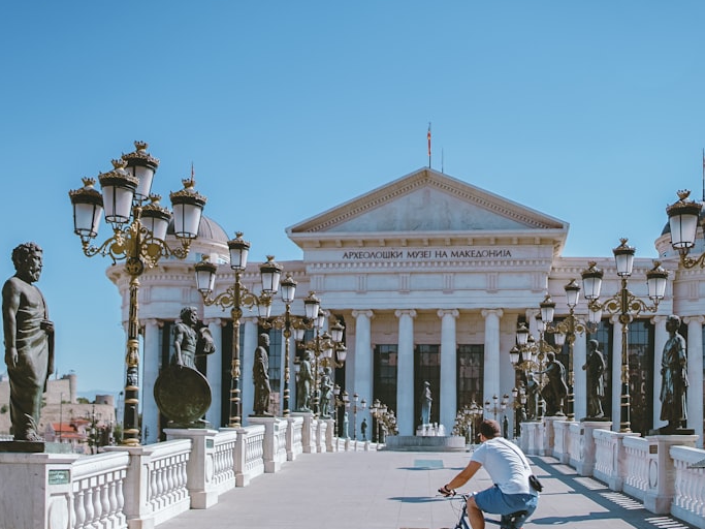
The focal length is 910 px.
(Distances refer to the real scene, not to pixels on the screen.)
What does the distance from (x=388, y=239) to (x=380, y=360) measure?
9190 mm

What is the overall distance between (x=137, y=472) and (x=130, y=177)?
401cm

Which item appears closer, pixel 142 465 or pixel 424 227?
pixel 142 465

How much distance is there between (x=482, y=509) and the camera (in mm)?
8375

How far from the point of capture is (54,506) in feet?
30.6

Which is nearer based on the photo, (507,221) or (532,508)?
(532,508)

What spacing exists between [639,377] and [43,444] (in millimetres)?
60896

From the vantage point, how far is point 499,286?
62317 mm

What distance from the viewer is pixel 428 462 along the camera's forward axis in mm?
26262

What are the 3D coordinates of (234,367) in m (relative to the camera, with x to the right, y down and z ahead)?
(-2.66, 2.33, 20.71)

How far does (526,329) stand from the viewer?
3813 centimetres

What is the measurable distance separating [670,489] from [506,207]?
48.7 metres

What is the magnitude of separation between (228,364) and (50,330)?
60.3 m

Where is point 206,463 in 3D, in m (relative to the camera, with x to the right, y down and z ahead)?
(-2.49, 3.40, 15.61)

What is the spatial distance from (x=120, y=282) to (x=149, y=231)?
2389 inches

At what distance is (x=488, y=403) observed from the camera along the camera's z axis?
57.2 meters

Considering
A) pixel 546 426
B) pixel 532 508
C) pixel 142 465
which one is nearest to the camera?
pixel 532 508

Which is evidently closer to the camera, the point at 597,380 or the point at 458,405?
the point at 597,380

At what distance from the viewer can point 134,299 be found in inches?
495

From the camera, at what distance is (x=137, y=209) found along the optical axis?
44.0 feet

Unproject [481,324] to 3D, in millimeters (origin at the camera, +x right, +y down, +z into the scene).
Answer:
(9358, 4381, 65751)

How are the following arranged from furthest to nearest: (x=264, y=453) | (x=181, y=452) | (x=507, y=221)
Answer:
(x=507, y=221)
(x=264, y=453)
(x=181, y=452)

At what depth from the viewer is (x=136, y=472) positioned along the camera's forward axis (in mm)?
12215
